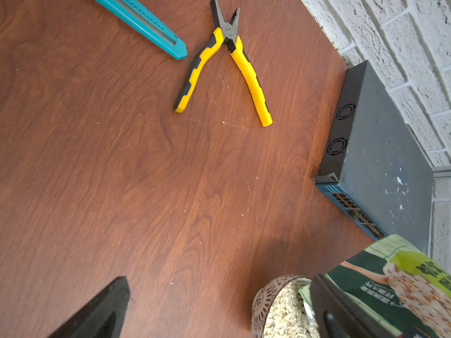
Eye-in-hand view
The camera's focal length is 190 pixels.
In image terms, is the teal cutter at (154, 32) left of the end effector? yep
Lateral offset, tool tip to the yellow-black cutter at (224, 35)? Roughly 4 millimetres right for the yellow-black cutter at (224, 35).
What's the forward offset of the yellow-black cutter at (224, 35) from the fingertips along the tool axis? Looks like 242 millimetres.
wrist view, how much up or down to line the jaws with the yellow-black cutter at (224, 35)? 129 millimetres up in the wrist view.
